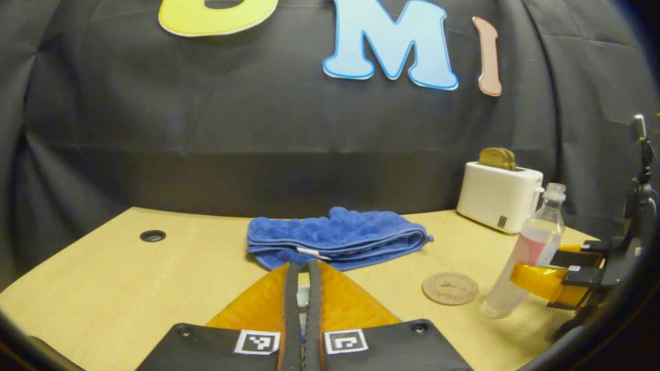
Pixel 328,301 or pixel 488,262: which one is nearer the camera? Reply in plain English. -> In this photo, of pixel 328,301 and pixel 488,262, the one closer to the camera is pixel 328,301.
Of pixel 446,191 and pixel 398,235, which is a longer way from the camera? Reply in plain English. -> Between pixel 446,191 and pixel 398,235, the more distant from the lens is pixel 446,191.
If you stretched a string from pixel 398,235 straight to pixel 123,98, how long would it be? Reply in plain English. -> Going straight from pixel 398,235 to pixel 123,98 covers 684 millimetres.
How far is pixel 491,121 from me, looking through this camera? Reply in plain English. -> In camera coordinates, pixel 491,121 has a depth of 610 millimetres.
